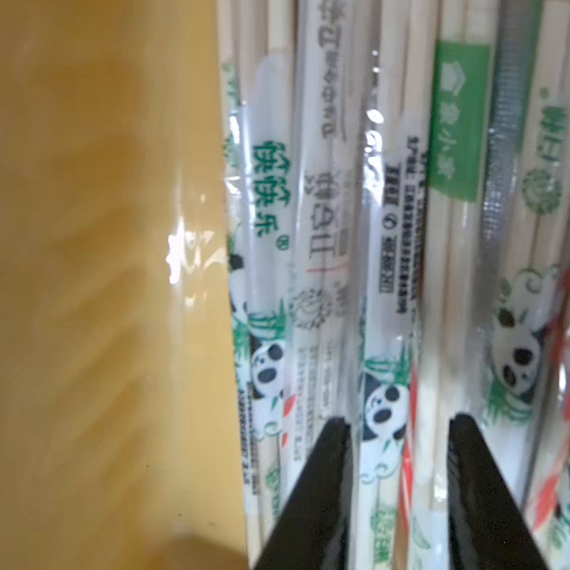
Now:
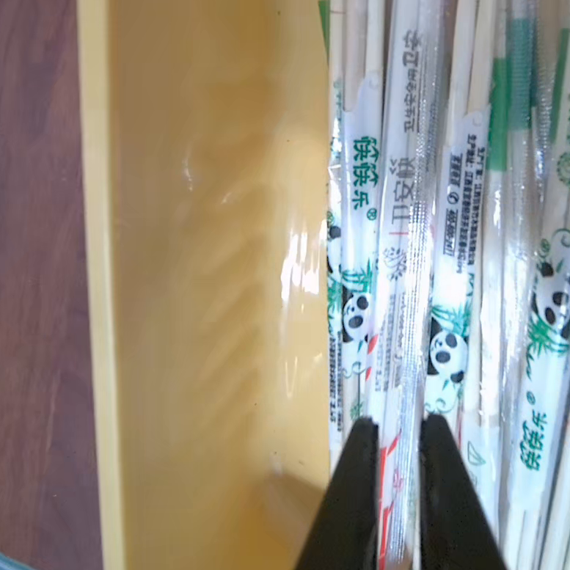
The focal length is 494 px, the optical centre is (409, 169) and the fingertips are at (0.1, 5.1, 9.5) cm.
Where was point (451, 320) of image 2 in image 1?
[391, 371]
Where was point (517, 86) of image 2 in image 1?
[472, 77]
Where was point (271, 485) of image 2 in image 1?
[174, 551]
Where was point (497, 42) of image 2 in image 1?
[443, 12]
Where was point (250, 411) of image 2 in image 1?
[140, 476]
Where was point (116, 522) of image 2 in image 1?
out of view
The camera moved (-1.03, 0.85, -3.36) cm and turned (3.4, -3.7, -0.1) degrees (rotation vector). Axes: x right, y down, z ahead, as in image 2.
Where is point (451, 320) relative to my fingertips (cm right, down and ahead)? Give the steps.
Match in image 1: (391, 371)
Lens distortion: small
Without the rotation = (391, 371) rotated by (-3.4, 3.7, 0.1) degrees = (422, 406)
Disparity in y = 406 - 320 = 86 px
Pixels from centre = 406 - 169 = 237 px
Depth = (focal length * move down - pixels from centre * move ahead) / disparity = (494 * 0.85 - 237 * (-3.36)) / 86 = (419.9 - (-796.32)) / 86 = 1216.22 / 86 = 14.1 cm
Right of the camera: about 1.2 cm
Down from the camera: about 4.1 cm
From the fingertips = (right, down, depth) - fingertips = (1.2, 4.1, 14.1) - (0.1, 5.1, 9.5) = (1.1, -1.0, 4.6) cm
If I closed now, would that point be between the fingertips? no
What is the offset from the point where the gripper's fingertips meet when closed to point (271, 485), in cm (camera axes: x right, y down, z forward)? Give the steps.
Match in image 1: (174, 551)
Lens distortion: small
Without the rotation = (174, 551) rotated by (-3.4, 3.7, 0.1) degrees = (201, 588)
Disparity in y = 588 - 485 = 103 px
Pixels from centre = 588 - 169 = 419 px
Depth = (focal length * move down - pixels from centre * move ahead) / disparity = (494 * 0.85 - 419 * (-3.36)) / 103 = (419.9 - (-1407.84)) / 103 = 1827.74 / 103 = 17.7 cm
Right of the camera: about -5.0 cm
Down from the camera: about 10.5 cm
From the fingertips = (right, down, depth) - fingertips = (-5.0, 10.5, 17.7) - (0.1, 5.1, 9.5) = (-5.1, 5.4, 8.2) cm
If I closed now, would that point be between the fingertips? no
